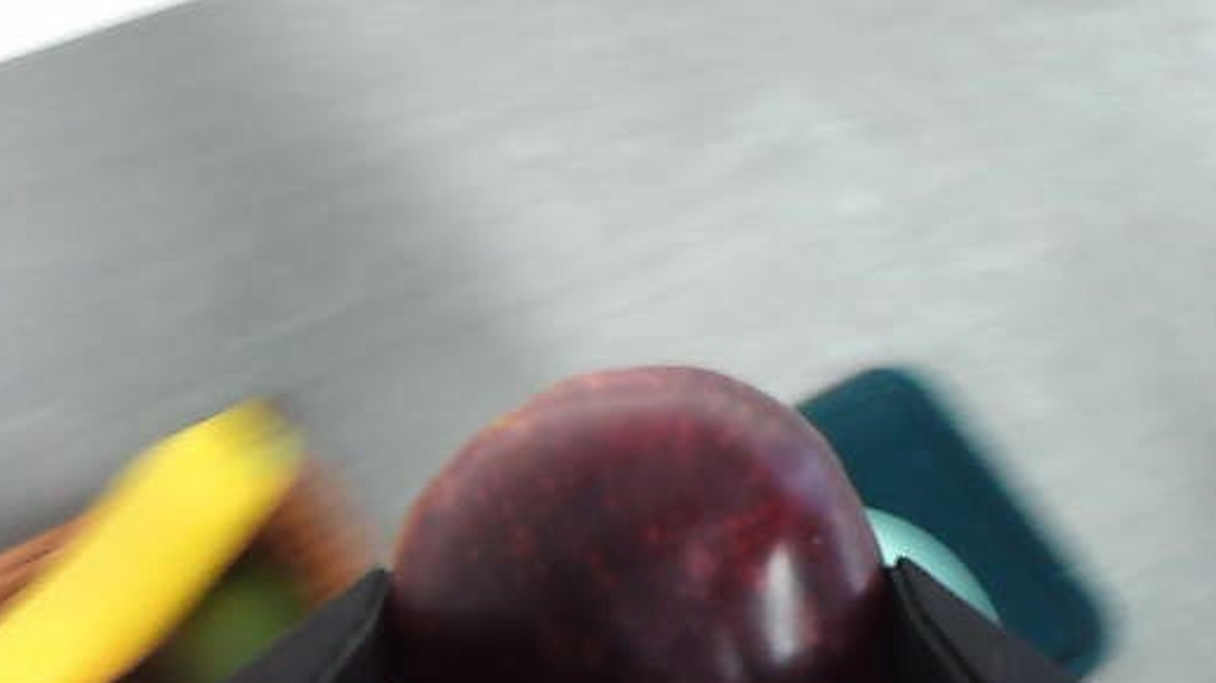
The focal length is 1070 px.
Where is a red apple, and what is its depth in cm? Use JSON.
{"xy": [637, 601], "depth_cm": 9.5}
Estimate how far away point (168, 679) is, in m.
0.375
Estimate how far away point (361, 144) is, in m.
0.557
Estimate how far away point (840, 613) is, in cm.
10.0
